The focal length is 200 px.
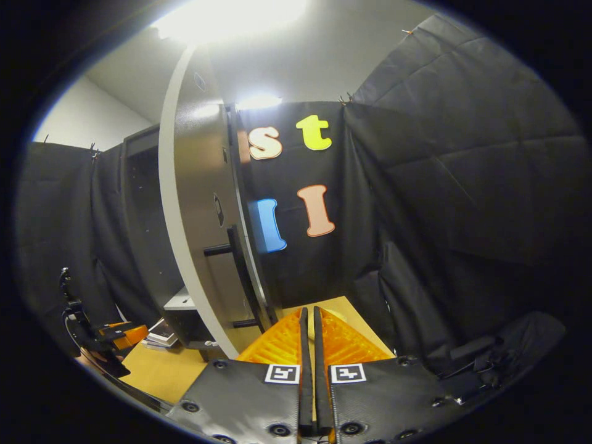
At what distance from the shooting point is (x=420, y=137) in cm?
51.0

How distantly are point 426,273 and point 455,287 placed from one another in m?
0.206

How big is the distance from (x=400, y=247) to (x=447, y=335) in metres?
0.572

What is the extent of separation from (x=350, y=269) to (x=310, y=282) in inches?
9.96

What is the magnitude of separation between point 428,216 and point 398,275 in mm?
478

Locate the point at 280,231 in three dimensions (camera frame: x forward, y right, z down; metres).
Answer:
(0.999, -0.080, 0.055)

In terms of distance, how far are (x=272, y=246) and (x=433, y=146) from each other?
84.5cm

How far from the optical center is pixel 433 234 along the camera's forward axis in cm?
60.2

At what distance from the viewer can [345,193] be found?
1.084 meters

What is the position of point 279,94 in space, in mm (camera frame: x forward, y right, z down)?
(1013, -121, -931)

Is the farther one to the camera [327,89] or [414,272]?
[327,89]

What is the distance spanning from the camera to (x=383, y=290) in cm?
99.9

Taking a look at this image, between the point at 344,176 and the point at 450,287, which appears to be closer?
the point at 450,287

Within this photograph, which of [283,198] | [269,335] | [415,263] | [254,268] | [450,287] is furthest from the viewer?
[283,198]

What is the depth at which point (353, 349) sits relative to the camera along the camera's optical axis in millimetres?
77

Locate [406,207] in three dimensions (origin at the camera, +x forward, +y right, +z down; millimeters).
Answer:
(748, 469, -73)

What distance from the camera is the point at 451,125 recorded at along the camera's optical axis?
356 mm

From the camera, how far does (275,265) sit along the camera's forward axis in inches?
39.03

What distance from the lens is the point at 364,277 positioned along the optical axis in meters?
1.066

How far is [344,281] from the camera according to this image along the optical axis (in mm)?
1132

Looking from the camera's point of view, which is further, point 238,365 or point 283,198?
point 283,198

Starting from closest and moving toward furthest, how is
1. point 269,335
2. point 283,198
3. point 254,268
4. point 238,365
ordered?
point 238,365 < point 269,335 < point 254,268 < point 283,198

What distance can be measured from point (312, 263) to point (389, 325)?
677 millimetres
